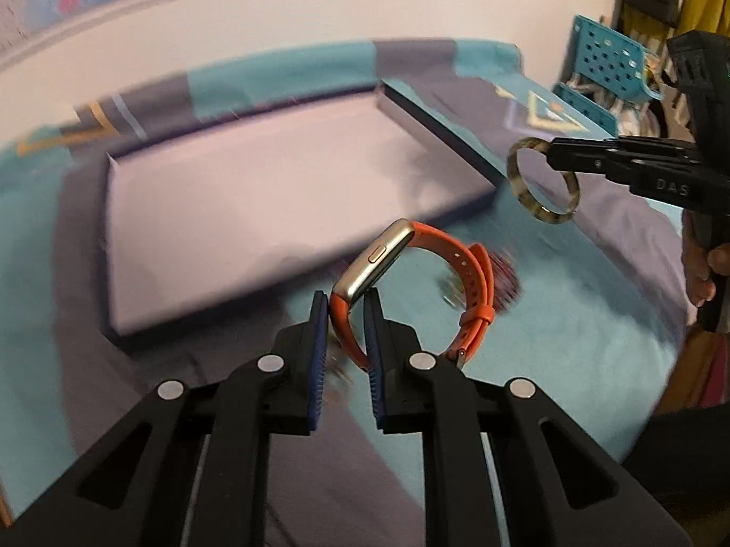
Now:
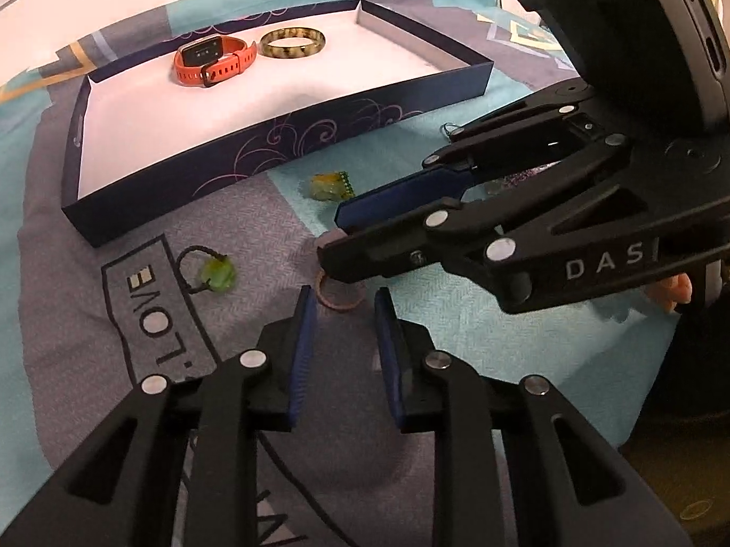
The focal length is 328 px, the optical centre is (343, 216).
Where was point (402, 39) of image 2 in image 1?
[420, 134]
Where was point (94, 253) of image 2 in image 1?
[129, 361]
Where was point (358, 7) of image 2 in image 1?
[378, 89]
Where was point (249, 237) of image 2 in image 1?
hidden
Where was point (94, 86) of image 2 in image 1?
[117, 168]
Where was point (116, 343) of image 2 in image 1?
hidden
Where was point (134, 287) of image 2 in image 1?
hidden
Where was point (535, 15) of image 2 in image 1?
[556, 71]
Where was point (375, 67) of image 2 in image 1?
[390, 173]
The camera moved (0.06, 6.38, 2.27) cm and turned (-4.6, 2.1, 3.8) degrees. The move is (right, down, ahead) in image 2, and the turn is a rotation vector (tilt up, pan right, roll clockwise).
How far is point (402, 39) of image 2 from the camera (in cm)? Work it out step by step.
In image 1: (420, 134)
Lens distortion: too large to triangulate
Depth by eye ≈ 29.0 cm
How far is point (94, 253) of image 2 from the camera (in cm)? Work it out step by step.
In image 1: (129, 361)
Lens distortion: too large to triangulate
Depth by eye ≈ 13.3 cm
